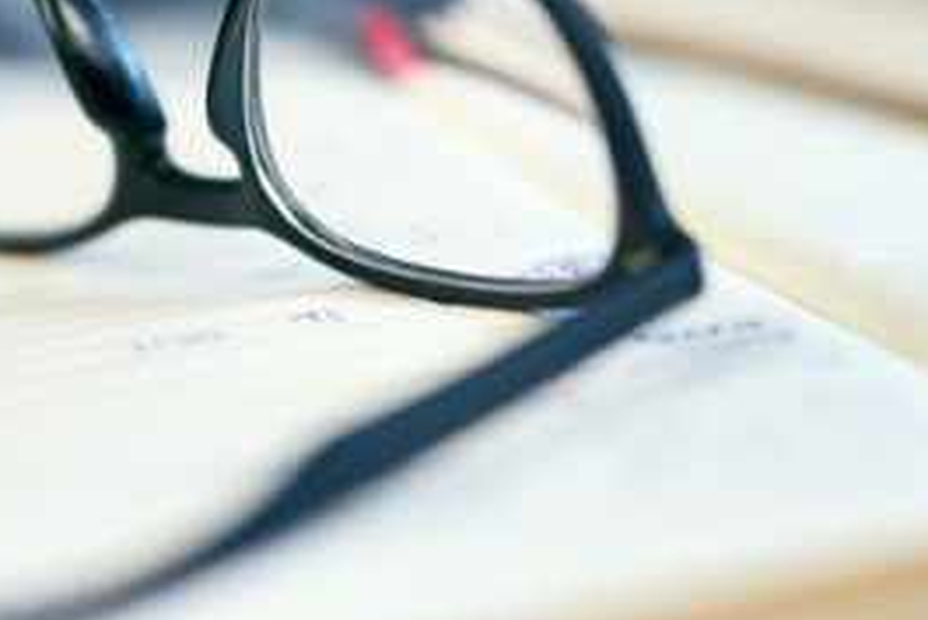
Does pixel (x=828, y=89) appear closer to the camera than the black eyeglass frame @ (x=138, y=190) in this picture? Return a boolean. false
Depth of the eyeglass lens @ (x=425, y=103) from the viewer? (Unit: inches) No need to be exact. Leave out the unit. 24
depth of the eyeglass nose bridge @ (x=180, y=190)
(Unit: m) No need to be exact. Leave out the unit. 0.55
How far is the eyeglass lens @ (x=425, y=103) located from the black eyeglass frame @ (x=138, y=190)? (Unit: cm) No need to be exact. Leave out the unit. 7
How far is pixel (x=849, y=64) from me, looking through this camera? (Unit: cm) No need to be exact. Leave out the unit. 63
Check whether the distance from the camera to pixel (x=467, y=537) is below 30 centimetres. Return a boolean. false
